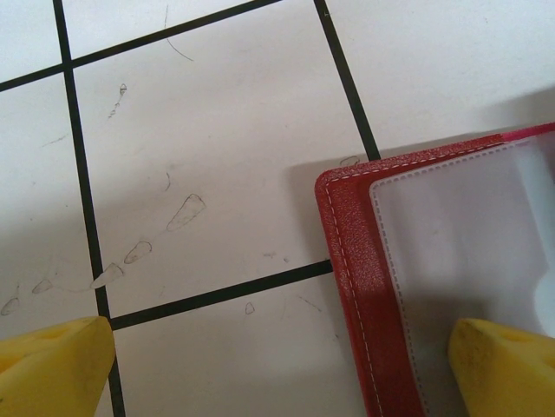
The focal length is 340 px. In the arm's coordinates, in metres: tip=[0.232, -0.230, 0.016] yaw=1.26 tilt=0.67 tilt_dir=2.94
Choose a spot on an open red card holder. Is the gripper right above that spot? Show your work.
Open red card holder: at (351, 287)
Spot straight below the gripper: (284, 329)
Offset right in the image: about 0.020 m
Offset up in the image: about 0.014 m
Image right, in the arm's axes = (cos(yaw), sin(yaw)) = (cos(1.26), sin(1.26)) = (0.306, 0.952)
Image up, in the arm's axes = (-sin(yaw), cos(yaw)) = (-0.952, 0.306)
Move = offset right * image right + offset up * image up = 0.020 * (0.306, 0.952) + 0.014 * (-0.952, 0.306) = (-0.007, 0.023) m
New position = tip + move = (0.232, -0.230) + (-0.007, 0.023) = (0.225, -0.207) m
Length of the move = sqrt((-0.007)^2 + 0.023^2) = 0.024 m
Lined up (within 0.02 m)? 0.024 >= 0.02, so no
